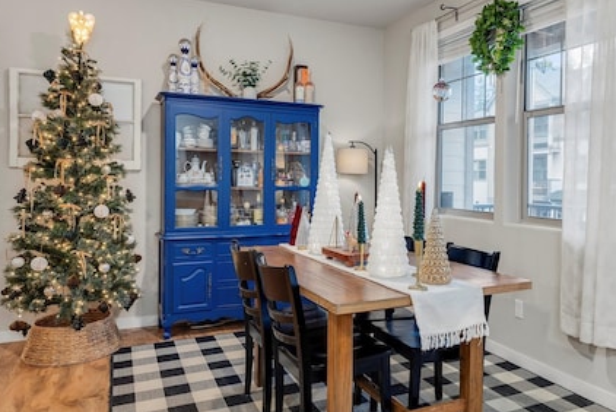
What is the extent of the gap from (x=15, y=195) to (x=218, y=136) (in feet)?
4.95

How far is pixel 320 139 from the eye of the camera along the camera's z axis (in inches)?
187

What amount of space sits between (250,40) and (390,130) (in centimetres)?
156

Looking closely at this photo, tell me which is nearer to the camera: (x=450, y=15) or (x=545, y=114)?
(x=545, y=114)

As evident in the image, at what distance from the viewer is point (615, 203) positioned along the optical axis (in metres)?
2.42

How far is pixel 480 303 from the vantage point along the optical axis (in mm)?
2092

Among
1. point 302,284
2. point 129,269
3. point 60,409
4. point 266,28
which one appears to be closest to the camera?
point 302,284

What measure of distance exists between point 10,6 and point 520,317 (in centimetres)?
425

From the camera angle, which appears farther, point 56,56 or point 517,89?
point 56,56

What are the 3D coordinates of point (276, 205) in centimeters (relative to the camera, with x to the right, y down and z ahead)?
(-26, -1, 442)

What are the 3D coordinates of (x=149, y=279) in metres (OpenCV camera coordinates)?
(-1.28, 0.60, 4.36)

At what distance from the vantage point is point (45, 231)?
3.55 meters

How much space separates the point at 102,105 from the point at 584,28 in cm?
317

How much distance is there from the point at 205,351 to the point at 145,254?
1083 mm

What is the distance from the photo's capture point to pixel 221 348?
12.2ft

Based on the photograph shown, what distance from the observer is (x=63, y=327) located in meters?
3.60

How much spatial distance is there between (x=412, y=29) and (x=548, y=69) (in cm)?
159

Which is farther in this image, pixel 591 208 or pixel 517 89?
pixel 517 89

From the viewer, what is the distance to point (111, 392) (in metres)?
3.04

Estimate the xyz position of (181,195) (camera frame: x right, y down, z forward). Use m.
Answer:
(-0.99, -0.09, 4.17)

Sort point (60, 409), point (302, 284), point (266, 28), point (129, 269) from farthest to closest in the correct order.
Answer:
point (266, 28) → point (129, 269) → point (60, 409) → point (302, 284)

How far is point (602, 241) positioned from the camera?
2465 mm

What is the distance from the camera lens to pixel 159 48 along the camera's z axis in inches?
167
